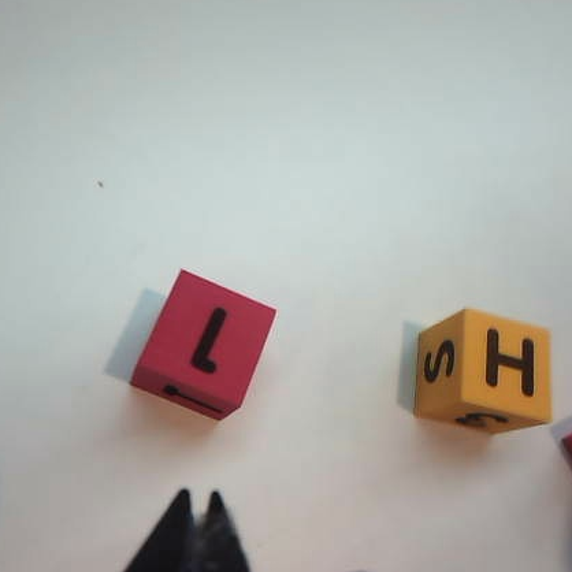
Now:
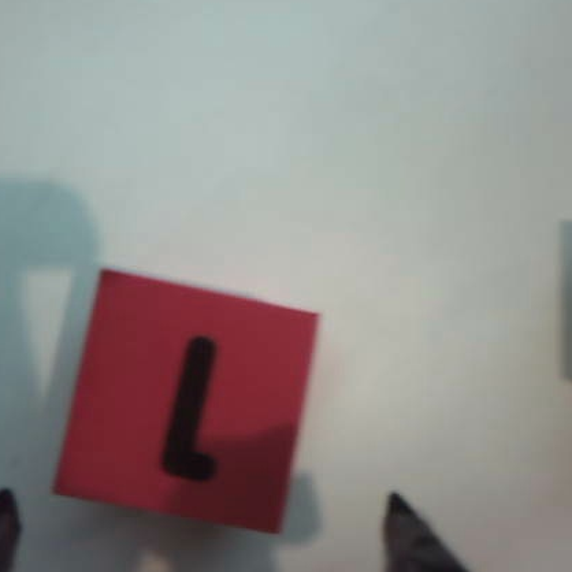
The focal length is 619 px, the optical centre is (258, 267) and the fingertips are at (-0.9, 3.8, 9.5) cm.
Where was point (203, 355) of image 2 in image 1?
[220, 317]
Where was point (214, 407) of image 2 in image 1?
[221, 341]
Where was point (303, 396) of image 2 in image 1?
[262, 346]
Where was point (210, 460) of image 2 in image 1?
[214, 364]
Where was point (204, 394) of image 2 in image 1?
[217, 334]
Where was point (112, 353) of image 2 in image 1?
[178, 306]
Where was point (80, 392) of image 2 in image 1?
[159, 321]
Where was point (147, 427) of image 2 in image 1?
[187, 343]
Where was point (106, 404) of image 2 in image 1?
[170, 329]
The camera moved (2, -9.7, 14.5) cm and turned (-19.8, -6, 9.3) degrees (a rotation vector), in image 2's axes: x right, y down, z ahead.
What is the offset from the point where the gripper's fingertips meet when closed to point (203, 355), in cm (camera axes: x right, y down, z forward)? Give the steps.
Same point in image 1: (220, 317)
Lens distortion: small
Corrected for the turn = (220, 317) rotated by (19.8, 6, -9.3) degrees = (276, 100)
Disparity in y = 100 - 355 = -255 px
Pixels from centre = 100 - 267 = -167 px
Depth = (focal length * move down - pixels from centre * move ahead) / disparity = (619 * (-9.7) - (-167) * 14.5) / (-255) = (-6004.3 - (-2421.5)) / (-255) = -3582.8 / (-255) = 14.1 cm
Right of the camera = (x - centre x) * depth / focal length = (203 - 258) * 14.1 / 619 = -1.3 cm
Down from the camera = (y - centre y) * depth / focal length = (355 - 267) * 14.1 / 619 = 2.0 cm
Offset = (right, down, depth) - fingertips = (-1.3, 2.0, 14.1) - (-0.9, 3.8, 9.5) = (-0.4, -1.8, 4.6) cm
Between the fingers? no
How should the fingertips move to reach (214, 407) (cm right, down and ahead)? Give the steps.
Same point in image 1: (221, 341)
Lens distortion: small
Corrected for the turn = (221, 341) rotated by (19.8, 6, -9.3) degrees = (281, 125)
Disparity in y = 125 - 407 = -282 px
Pixels from centre = 125 - 267 = -142 px
Depth = (focal length * move down - pixels from centre * move ahead) / disparity = (619 * (-9.7) - (-142) * 14.5) / (-282) = (-6004.3 - (-2059)) / (-282) = -3945.3 / (-282) = 14.0 cm
Right of the camera = (x - centre x) * depth / focal length = (214 - 258) * 14.0 / 619 = -1.0 cm
Down from the camera = (y - centre y) * depth / focal length = (407 - 267) * 14.0 / 619 = 3.2 cm
Offset = (right, down, depth) - fingertips = (-1.0, 3.2, 14.0) - (-0.9, 3.8, 9.5) = (-0.1, -0.6, 4.5) cm
Between the fingers? no
